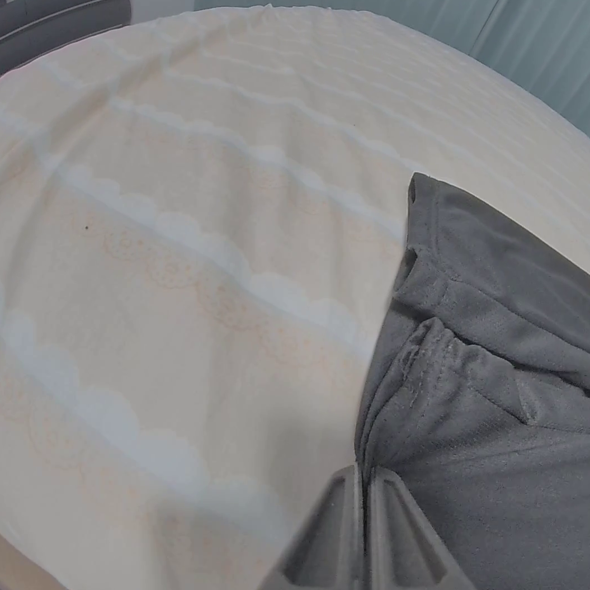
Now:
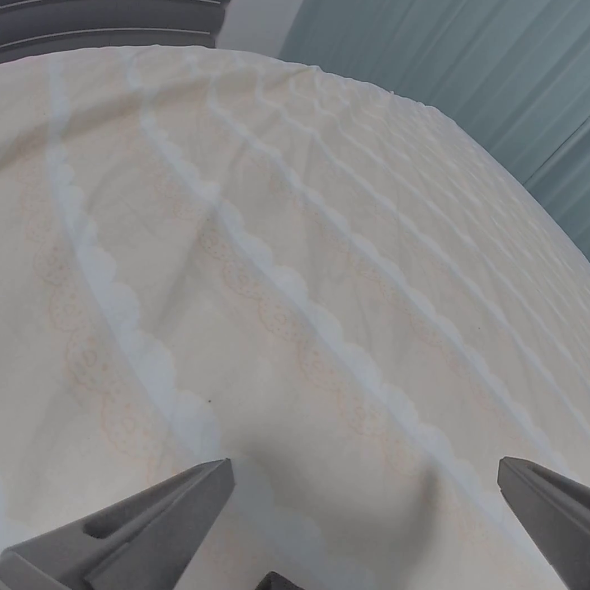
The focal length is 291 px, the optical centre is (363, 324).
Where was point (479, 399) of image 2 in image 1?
[475, 144]
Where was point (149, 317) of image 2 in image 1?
[305, 110]
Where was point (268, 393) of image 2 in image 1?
[374, 129]
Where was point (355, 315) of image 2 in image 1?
[393, 109]
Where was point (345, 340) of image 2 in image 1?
[394, 117]
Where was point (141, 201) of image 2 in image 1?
[254, 80]
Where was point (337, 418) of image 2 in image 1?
[408, 138]
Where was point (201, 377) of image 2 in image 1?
[343, 124]
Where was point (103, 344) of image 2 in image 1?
[292, 117]
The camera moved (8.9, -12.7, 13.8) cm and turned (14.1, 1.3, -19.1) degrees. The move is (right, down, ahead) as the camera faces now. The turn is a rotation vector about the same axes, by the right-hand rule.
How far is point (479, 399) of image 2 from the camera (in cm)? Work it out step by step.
In image 1: (475, 144)
Lens distortion: too large to triangulate
Depth ≈ 18.4 cm
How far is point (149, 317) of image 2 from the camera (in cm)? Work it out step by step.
In image 1: (305, 110)
Lens distortion: too large to triangulate
Depth ≈ 10.6 cm
